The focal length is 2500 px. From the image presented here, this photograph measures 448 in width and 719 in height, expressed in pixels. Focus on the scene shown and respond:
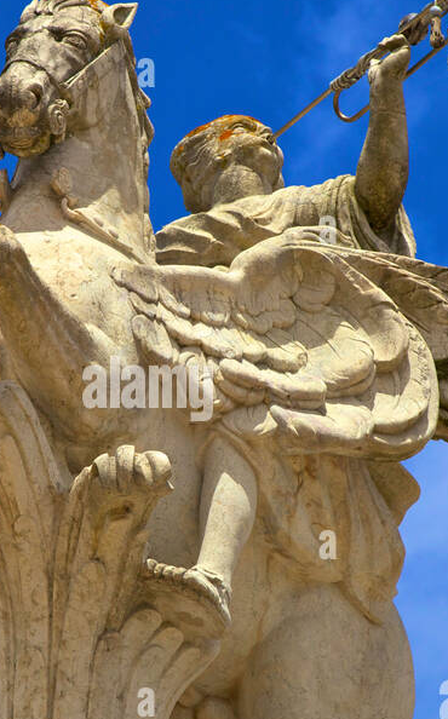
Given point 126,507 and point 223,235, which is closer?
point 126,507

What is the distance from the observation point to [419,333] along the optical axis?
405 inches

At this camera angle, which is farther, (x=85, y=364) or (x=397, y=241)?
(x=397, y=241)

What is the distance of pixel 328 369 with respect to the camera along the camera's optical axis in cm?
974

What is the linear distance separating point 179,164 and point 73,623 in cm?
311

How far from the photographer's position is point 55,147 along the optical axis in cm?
964

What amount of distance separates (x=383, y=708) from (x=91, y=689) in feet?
5.29

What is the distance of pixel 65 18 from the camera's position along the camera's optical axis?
9732mm

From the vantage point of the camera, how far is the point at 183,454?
9.18 meters

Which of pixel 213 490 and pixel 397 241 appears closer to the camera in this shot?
pixel 213 490

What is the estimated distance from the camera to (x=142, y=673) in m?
8.58

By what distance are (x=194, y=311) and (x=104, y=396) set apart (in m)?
0.83

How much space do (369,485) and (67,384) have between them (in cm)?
162

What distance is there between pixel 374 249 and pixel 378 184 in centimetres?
28

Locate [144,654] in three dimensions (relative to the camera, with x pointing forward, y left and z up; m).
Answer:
(8.61, 0.27, -1.02)

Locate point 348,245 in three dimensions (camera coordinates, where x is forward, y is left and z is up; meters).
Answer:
(10.47, -0.52, 0.48)

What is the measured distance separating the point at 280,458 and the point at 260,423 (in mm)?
158

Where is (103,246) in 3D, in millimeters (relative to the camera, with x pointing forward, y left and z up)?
(9401, 452, 425)

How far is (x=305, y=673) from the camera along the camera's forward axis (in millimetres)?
9291

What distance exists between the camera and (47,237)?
9.28 meters

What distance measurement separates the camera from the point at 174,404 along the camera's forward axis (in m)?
9.15
